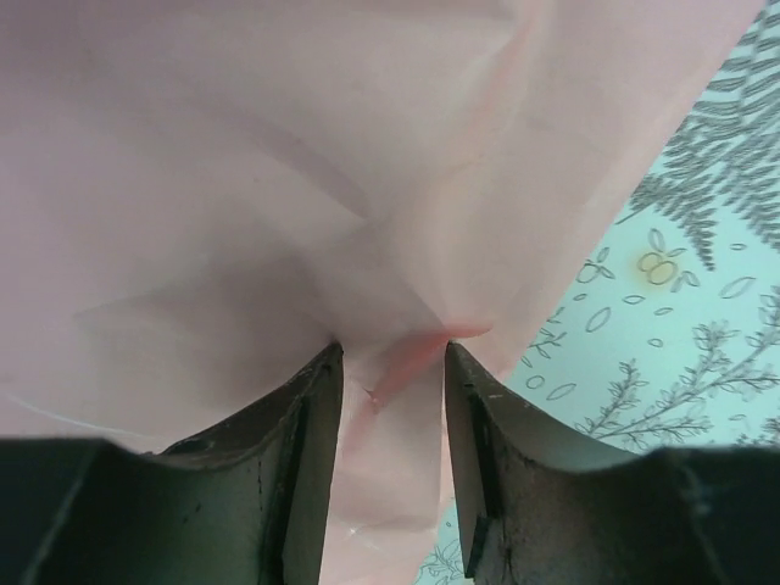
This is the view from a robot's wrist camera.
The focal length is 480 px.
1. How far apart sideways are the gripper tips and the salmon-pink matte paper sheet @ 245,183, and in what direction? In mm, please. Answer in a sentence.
Compared with the fingertips, the salmon-pink matte paper sheet @ 245,183 sits off to the side by 39 mm to the left.
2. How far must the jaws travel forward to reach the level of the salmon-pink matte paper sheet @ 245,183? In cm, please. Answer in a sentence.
Along the gripper's pointing direction, the salmon-pink matte paper sheet @ 245,183 lies ahead of the fingertips by 2.5 cm.
